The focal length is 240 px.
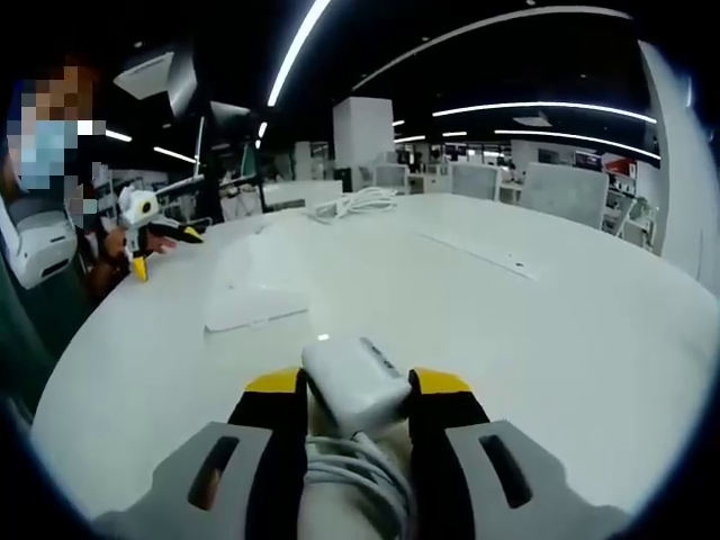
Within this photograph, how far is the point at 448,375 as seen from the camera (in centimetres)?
9.5

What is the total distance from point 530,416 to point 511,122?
583.0cm

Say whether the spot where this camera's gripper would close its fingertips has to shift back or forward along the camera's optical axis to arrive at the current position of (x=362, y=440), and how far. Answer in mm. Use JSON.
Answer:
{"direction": "back", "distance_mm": 47}

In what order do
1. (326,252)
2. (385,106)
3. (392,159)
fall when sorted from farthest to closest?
(385,106) > (392,159) > (326,252)

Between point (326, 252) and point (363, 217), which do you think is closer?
point (326, 252)

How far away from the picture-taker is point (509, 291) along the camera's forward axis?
0.21 m

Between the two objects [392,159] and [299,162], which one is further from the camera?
[299,162]

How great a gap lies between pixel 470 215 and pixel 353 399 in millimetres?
576

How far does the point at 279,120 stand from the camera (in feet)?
14.71

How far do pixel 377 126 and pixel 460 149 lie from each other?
6.500ft

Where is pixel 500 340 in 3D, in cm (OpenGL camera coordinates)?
(10.4, -5.3, -14.7)

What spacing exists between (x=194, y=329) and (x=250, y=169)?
167.2 cm

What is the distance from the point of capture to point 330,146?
5.02 metres

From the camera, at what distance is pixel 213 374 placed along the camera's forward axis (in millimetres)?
133

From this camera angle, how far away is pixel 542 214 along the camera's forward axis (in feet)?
1.92

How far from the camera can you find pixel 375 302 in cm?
21.4

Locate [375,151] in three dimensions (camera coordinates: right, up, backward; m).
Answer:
(0.326, 2.265, -4.236)

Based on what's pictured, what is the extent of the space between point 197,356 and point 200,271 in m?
0.21

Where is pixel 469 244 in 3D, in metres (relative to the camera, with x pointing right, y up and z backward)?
(0.172, 0.036, -0.339)

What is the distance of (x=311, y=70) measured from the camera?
9.402ft

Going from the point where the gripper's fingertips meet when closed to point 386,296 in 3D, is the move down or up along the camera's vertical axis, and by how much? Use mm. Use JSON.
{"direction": "up", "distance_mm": 29}

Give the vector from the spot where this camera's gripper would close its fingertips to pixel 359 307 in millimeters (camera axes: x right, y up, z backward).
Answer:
(-10, 21, -79)

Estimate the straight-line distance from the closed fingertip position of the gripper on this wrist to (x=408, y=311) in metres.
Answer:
0.08

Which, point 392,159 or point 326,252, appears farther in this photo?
point 392,159

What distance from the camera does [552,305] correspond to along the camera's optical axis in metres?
0.17

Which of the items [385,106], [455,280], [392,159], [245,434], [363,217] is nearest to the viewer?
[245,434]

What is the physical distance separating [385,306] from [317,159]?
18.696 ft
